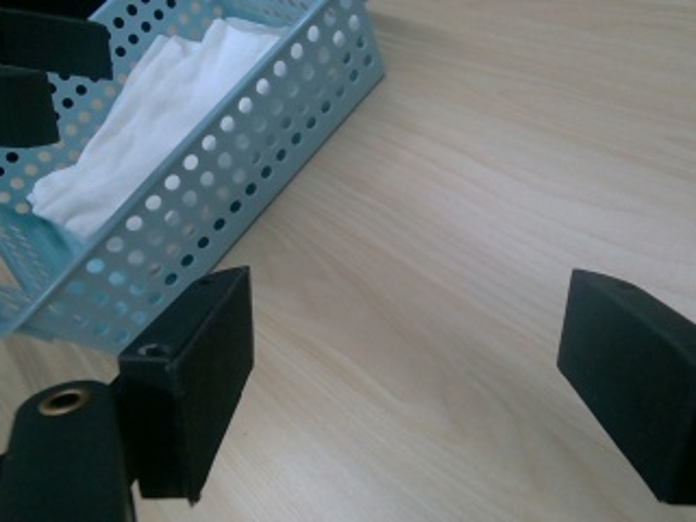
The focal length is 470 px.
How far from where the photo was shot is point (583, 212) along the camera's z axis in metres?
0.239

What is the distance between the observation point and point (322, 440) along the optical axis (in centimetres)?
23.7

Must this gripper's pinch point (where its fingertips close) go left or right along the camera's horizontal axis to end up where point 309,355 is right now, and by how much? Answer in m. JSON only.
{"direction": "left", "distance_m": 0.033}

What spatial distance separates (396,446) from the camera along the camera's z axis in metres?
0.222

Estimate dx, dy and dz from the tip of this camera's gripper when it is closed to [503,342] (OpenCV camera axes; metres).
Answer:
(0.063, 0.031, 0.113)

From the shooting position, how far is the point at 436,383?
0.229 metres

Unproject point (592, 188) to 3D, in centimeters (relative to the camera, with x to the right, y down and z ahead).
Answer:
(12.8, -3.8, 24.3)

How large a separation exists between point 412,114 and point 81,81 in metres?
0.270

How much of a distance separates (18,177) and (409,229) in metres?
0.322

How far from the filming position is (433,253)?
0.858ft

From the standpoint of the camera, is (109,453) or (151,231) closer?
(109,453)

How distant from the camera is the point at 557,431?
0.200 metres

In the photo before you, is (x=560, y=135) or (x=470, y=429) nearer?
(x=470, y=429)

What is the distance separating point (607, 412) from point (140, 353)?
0.261 feet

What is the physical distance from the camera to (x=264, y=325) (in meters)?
0.282

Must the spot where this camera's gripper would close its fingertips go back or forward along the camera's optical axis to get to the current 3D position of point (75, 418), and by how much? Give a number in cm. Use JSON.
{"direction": "back", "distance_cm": 5.1}

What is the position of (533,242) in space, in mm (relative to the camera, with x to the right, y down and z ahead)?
(97, -10, 243)

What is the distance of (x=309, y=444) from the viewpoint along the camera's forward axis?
0.238 m

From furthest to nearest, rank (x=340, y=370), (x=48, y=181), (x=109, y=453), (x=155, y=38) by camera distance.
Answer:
(x=155, y=38)
(x=48, y=181)
(x=340, y=370)
(x=109, y=453)

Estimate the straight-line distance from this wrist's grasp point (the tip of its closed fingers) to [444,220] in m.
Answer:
0.166

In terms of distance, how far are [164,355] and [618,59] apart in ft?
1.009

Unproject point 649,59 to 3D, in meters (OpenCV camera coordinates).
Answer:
(0.173, -0.115, 0.265)

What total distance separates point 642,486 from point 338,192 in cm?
22.1

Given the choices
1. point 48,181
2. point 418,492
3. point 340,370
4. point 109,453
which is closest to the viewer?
point 109,453

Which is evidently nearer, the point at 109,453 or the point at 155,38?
the point at 109,453

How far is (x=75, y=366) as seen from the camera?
0.321 metres

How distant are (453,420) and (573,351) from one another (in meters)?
0.134
